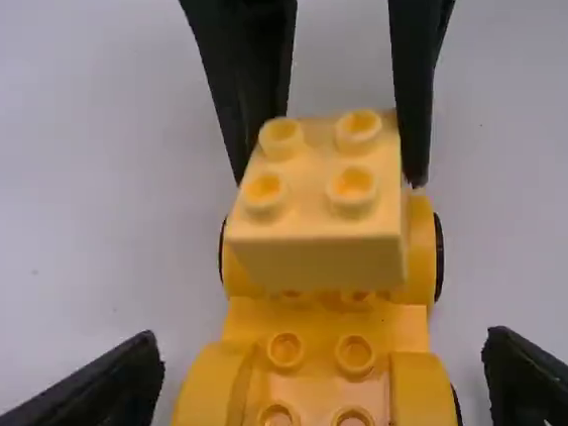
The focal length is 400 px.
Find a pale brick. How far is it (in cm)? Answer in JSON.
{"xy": [318, 261], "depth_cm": 8.3}
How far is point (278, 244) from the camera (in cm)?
8.0
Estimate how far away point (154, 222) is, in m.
0.15
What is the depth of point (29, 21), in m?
0.27
